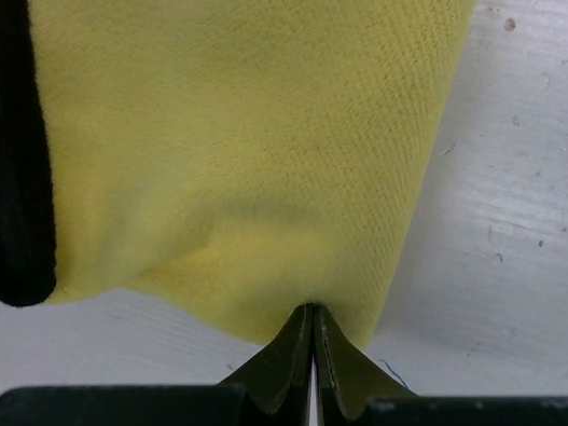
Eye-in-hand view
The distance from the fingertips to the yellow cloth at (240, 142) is six centimetres.
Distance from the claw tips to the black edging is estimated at eleven centimetres.
